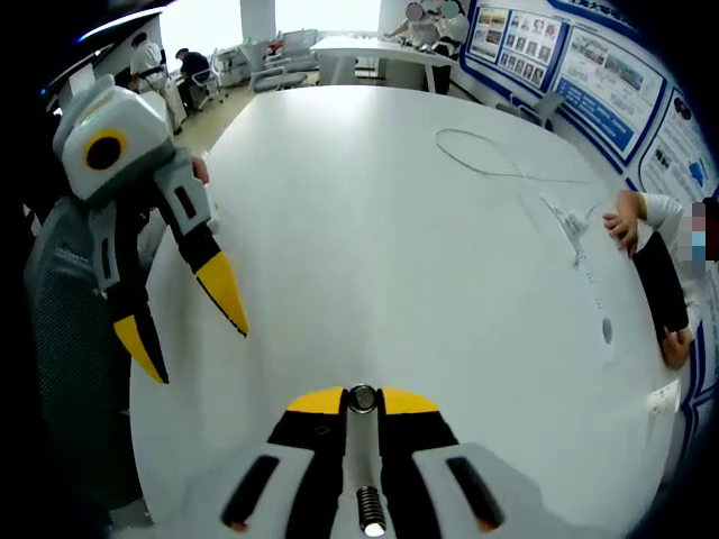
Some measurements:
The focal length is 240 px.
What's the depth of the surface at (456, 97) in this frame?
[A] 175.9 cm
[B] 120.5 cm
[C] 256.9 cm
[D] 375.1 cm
[C] 256.9 cm
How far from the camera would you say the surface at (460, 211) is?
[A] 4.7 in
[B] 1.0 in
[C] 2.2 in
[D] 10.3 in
[D] 10.3 in
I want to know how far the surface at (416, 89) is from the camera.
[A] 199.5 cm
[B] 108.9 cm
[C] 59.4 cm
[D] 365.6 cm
[A] 199.5 cm
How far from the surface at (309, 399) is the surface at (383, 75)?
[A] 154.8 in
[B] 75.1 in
[A] 154.8 in
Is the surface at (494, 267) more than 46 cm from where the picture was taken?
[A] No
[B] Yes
[A] No
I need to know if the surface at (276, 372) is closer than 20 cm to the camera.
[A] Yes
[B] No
[A] Yes
